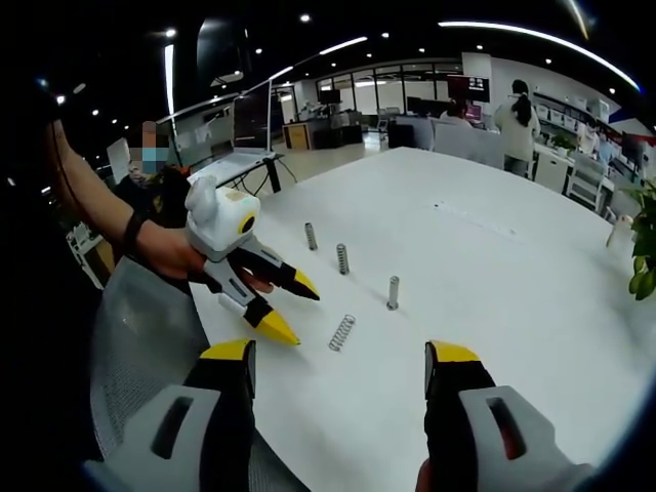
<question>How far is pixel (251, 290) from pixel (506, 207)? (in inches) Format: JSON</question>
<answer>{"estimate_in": 26.7}</answer>
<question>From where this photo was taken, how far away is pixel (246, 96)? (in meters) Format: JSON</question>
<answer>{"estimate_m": 0.583}</answer>
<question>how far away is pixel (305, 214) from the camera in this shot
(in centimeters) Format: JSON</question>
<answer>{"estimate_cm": 56.6}</answer>
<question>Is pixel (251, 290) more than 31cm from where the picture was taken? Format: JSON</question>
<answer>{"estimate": false}</answer>
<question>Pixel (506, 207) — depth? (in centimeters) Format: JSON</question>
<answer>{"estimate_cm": 49.0}</answer>
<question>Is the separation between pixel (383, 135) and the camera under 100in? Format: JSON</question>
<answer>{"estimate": false}</answer>
